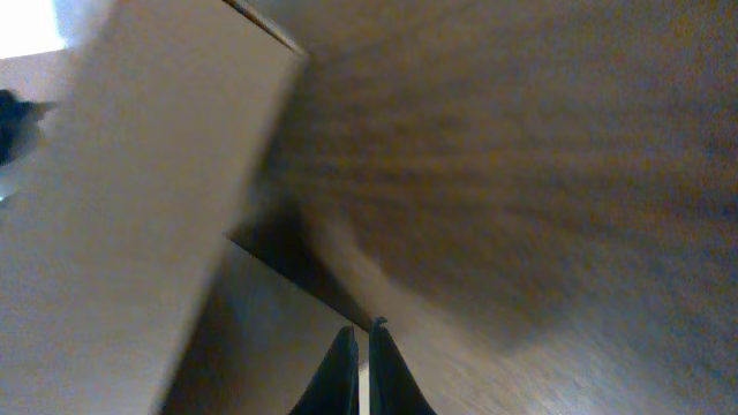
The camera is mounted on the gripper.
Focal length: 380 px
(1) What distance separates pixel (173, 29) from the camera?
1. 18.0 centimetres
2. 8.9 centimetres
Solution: 2.
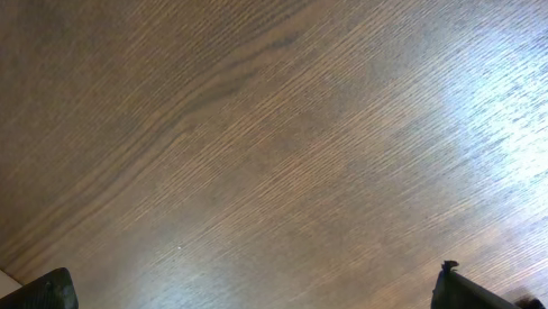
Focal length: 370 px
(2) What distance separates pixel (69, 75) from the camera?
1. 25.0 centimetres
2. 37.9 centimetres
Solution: 1.
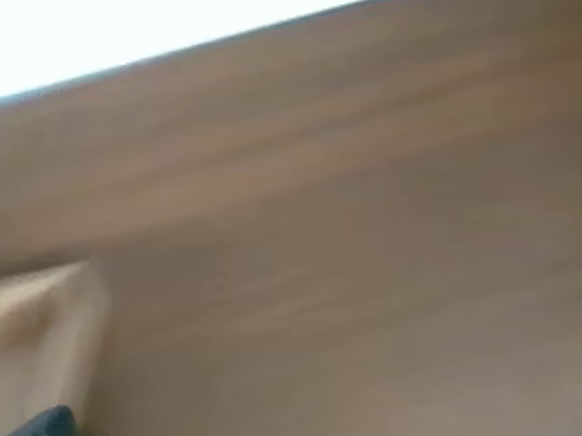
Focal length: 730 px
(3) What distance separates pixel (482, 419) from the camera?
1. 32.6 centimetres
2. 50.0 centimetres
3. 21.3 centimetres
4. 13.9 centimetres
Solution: 2.
